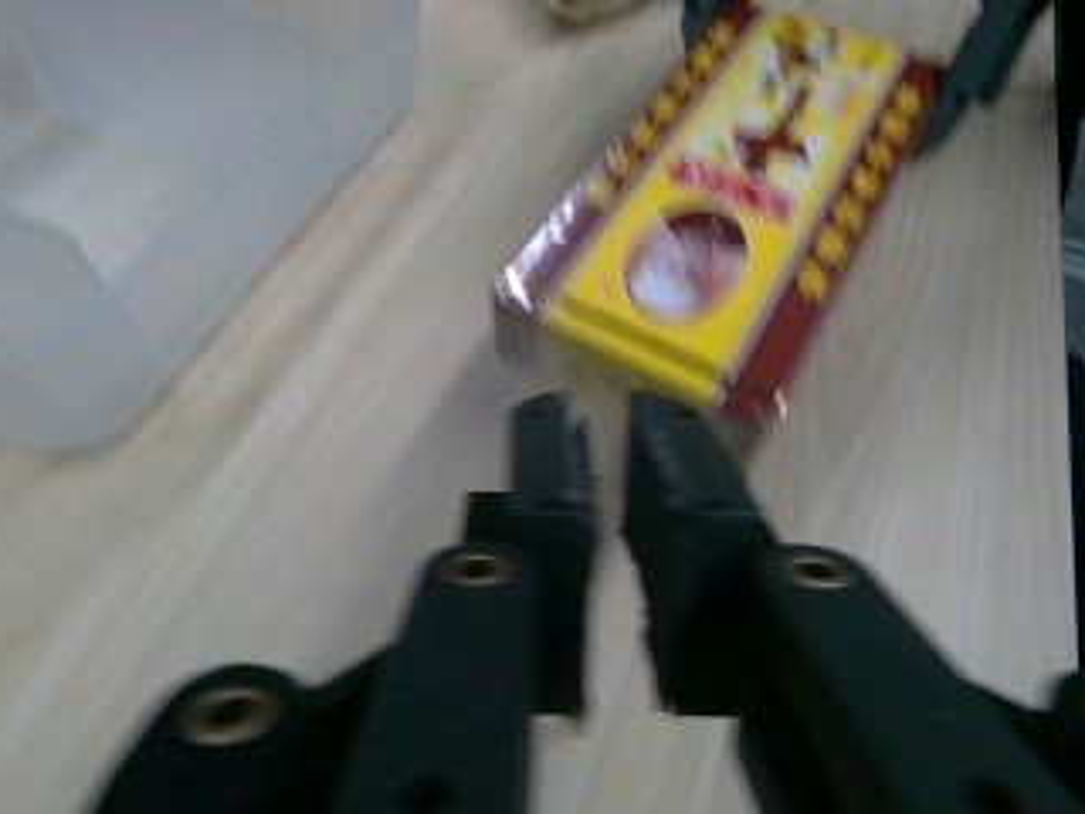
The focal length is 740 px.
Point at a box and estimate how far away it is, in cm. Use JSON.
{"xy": [669, 286], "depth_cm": 14.4}
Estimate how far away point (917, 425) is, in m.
0.23
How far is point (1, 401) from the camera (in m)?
0.17
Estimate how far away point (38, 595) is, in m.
0.18
